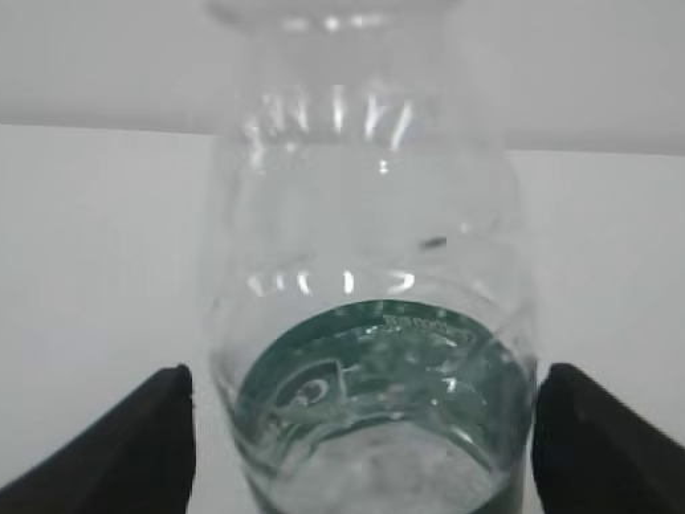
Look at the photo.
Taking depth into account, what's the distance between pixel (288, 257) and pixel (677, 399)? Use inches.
6.8in

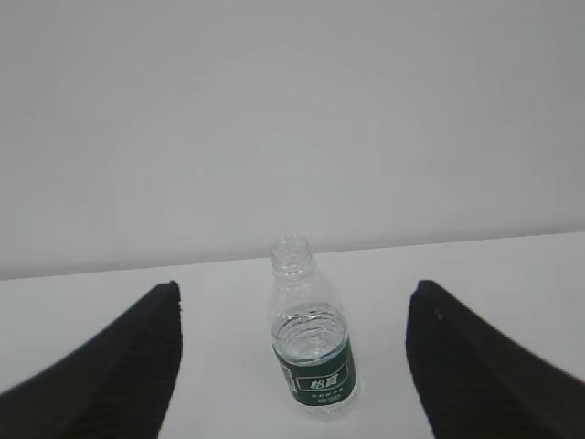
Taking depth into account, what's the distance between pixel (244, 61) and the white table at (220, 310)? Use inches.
10.9in

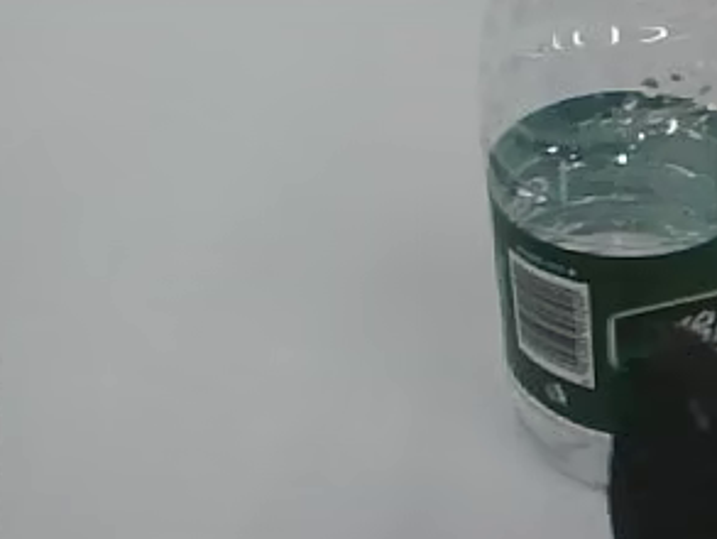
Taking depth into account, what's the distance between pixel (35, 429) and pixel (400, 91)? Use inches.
7.6in

